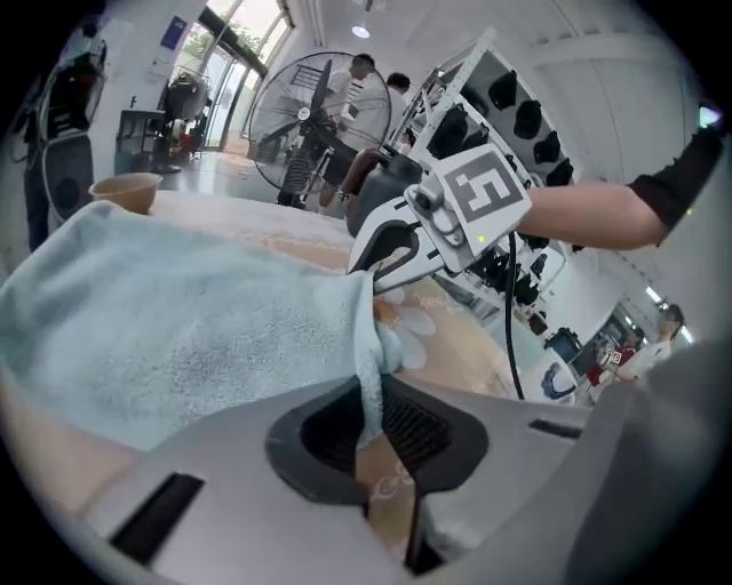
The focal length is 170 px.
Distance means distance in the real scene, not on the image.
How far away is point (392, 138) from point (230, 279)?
1.395m

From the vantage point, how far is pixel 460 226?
0.147 meters

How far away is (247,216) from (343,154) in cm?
66.4

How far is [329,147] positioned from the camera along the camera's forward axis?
68.8cm

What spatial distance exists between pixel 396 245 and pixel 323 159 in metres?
0.869

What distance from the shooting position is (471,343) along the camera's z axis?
27.5 cm

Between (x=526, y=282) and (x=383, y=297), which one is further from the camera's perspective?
(x=526, y=282)

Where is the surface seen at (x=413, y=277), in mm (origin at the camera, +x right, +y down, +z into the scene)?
(47, -13, 178)

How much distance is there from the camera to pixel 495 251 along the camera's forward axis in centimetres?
100.4

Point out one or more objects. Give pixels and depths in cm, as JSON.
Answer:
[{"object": "cloth", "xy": [370, 393], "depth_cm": 9.5}]

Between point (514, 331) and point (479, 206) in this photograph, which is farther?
point (514, 331)

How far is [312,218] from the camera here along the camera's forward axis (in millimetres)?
386

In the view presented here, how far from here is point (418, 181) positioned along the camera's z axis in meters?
0.348

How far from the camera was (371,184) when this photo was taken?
13.77 inches

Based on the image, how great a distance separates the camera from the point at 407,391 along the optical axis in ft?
0.270

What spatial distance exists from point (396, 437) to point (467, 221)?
166 mm

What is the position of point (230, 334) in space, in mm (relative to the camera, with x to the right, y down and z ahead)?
(-103, 33, 107)

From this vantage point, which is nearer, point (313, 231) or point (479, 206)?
point (479, 206)
